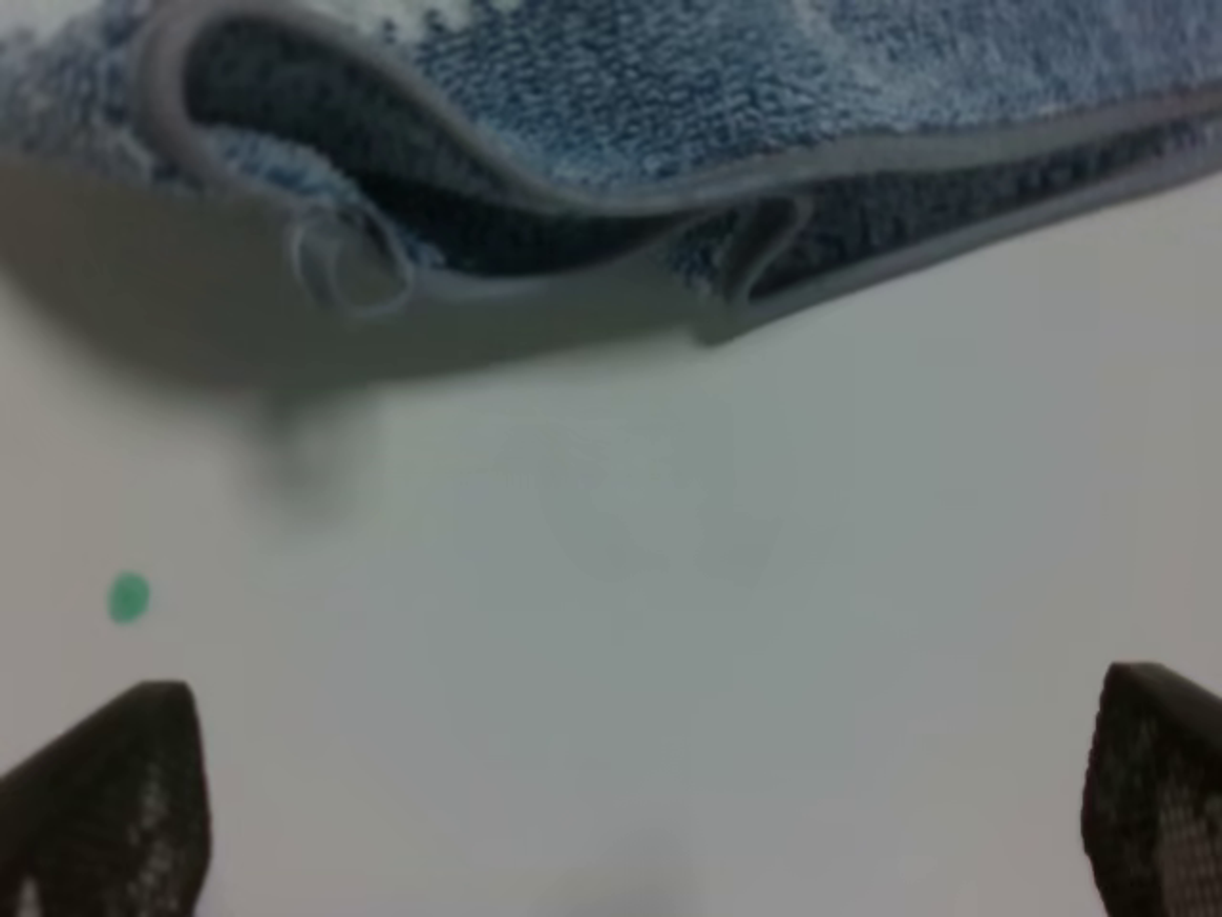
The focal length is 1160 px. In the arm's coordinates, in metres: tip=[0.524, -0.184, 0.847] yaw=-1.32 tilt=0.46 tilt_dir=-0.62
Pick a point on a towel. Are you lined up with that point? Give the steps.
Towel: pixel (804, 151)
Where the gripper would land: (419, 572)
Offset right in the image ~ 0.051 m
Offset up in the image ~ 0.071 m
Image right, in the arm's axes = (cos(yaw), sin(yaw)) = (cos(-1.32), sin(-1.32)) = (0.248, -0.969)
Image up, in the arm's axes = (-sin(yaw), cos(yaw)) = (0.969, 0.248)
Move = offset right * image right + offset up * image up = 0.051 * (0.248, -0.969) + 0.071 * (0.969, 0.248) = (0.081, -0.032) m
Target = tip + move = (0.524, -0.184) + (0.081, -0.032) = (0.605, -0.216) m
Distance to move = sqrt(0.081**2 + (-0.032)**2) = 0.087 m
Lined up (within 0.02 m)? 0.087 >= 0.02, so no
